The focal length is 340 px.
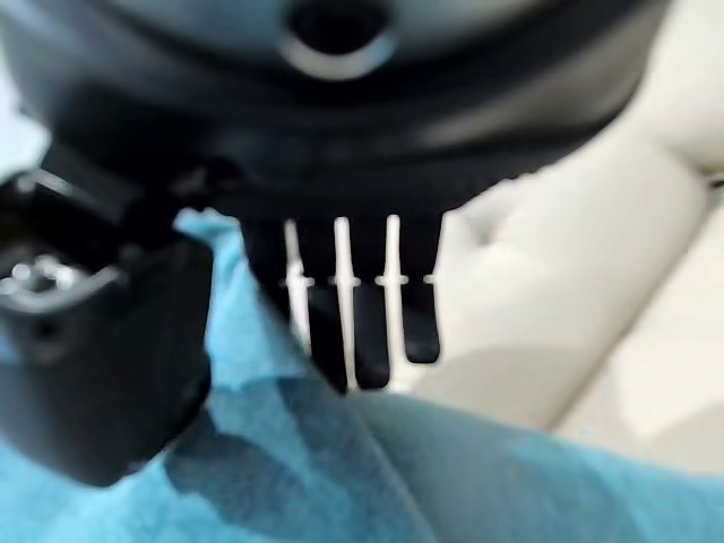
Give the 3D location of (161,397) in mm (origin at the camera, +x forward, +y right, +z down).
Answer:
(69, -41, 23)

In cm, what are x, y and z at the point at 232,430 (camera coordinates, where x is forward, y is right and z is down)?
(8.6, -3.2, 3.7)

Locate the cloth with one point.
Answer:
(339, 476)

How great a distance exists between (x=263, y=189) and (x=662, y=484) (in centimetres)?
14.4

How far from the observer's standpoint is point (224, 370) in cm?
9.2

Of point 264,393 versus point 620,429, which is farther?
point 620,429

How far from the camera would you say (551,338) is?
0.323 metres

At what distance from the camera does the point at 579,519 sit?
0.099m

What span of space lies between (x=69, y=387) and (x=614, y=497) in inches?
5.60

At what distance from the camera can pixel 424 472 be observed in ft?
0.314

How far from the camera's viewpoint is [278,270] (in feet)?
0.359

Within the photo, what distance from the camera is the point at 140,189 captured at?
0.057 metres

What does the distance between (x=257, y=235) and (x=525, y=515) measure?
11.1cm

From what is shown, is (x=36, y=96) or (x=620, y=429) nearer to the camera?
(x=36, y=96)

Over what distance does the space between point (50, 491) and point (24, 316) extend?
0.056 metres

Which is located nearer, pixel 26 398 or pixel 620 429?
pixel 26 398

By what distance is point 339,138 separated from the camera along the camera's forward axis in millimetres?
53

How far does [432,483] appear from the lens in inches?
3.72
